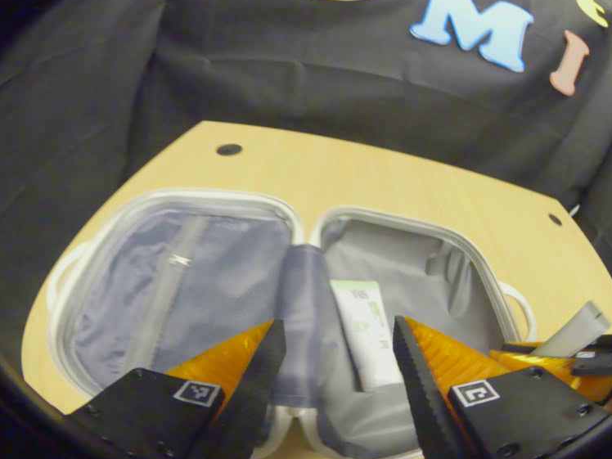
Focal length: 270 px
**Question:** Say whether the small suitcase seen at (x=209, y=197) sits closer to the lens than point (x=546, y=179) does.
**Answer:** yes

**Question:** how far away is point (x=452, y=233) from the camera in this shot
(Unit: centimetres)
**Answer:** 32.5 centimetres

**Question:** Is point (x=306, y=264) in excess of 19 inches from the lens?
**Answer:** no

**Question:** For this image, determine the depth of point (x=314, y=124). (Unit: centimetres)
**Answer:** 86.9 centimetres

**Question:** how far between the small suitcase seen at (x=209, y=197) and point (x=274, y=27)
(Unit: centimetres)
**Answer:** 77.9 centimetres

